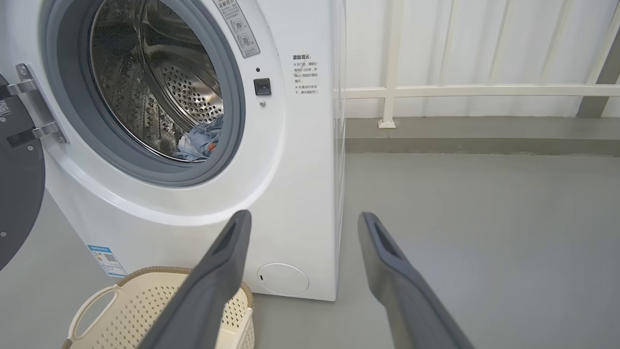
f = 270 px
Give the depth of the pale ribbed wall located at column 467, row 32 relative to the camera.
102.3 cm
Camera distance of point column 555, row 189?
89.7 cm
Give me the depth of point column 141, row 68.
63.7 cm
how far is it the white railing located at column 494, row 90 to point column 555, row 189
42.7 cm
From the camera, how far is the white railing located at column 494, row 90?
108.1 cm
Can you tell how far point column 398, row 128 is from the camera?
121.2 cm
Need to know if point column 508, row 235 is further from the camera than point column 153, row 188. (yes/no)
yes
